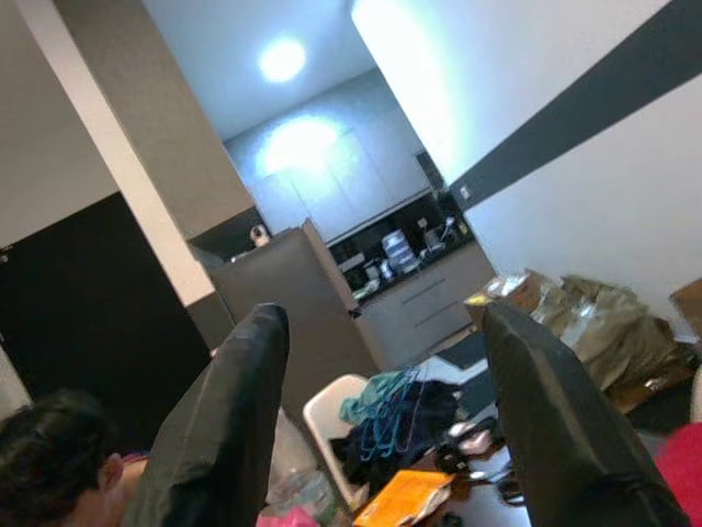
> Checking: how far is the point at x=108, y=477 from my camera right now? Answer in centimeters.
71.4 centimeters.
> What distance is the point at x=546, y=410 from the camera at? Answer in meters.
0.073 meters.
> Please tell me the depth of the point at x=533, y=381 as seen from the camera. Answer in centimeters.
7.8 centimeters.
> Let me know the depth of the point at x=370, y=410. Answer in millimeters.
1320 millimeters.
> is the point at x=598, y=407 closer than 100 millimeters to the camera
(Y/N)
Y.
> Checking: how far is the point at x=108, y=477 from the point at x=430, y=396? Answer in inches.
32.4 inches.
